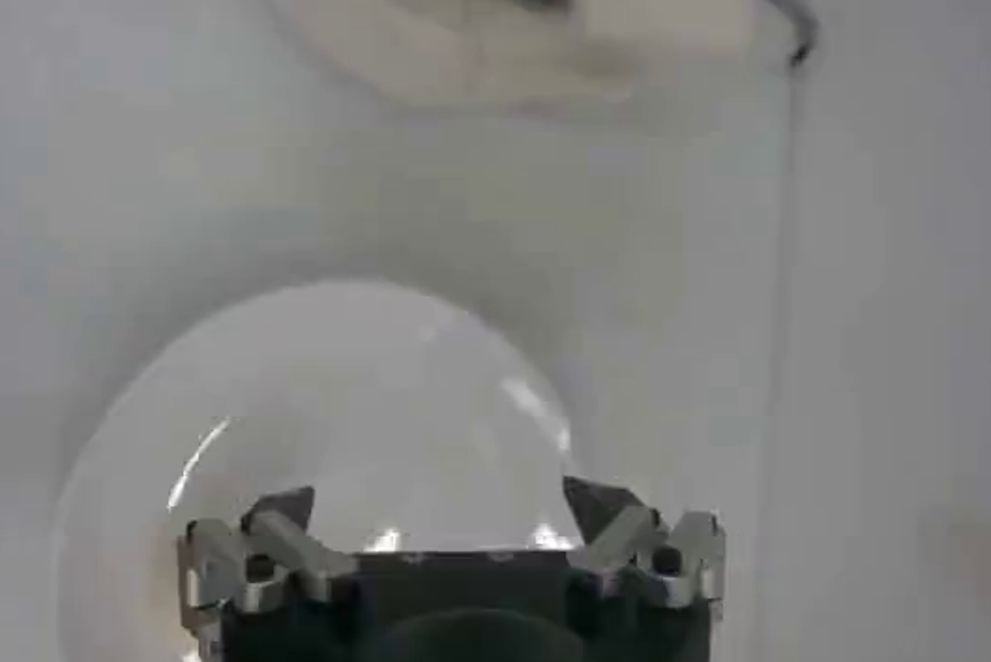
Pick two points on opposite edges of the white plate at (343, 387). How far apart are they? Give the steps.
True size ≈ 28.2 cm
Edges: (56, 554), (536, 373)
Apparent size = √((536 − 56)² + (554 − 373)²) = 513 px
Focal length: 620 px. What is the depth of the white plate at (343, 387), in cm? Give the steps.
Depth = focal length × true size ÷ apparent size = 620 × 28.2 ÷ 513 = 34.1 cm
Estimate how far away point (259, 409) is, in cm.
34.7
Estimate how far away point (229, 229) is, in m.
0.347
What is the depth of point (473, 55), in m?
0.391
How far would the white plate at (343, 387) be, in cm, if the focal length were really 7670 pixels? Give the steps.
Depth = focal length × true size ÷ apparent size = 7670 × 28.2 ÷ 513 = 421.6 cm
